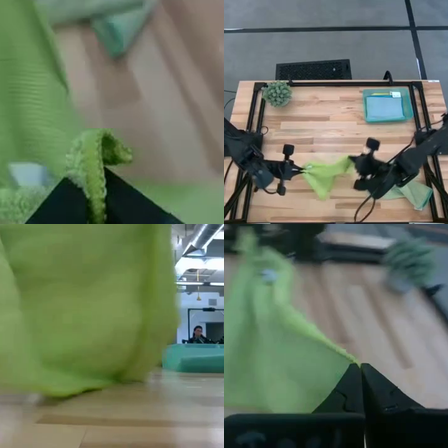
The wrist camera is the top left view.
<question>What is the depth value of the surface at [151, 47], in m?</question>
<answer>0.431 meters</answer>
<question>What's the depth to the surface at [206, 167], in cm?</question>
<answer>33.8 centimeters</answer>
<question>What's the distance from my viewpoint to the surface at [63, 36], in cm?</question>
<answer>46.6 centimeters</answer>
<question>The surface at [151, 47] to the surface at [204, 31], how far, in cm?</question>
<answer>5.7 centimeters</answer>
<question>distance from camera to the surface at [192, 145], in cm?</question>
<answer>35.2 centimeters</answer>
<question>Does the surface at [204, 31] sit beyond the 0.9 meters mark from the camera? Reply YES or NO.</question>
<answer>NO</answer>
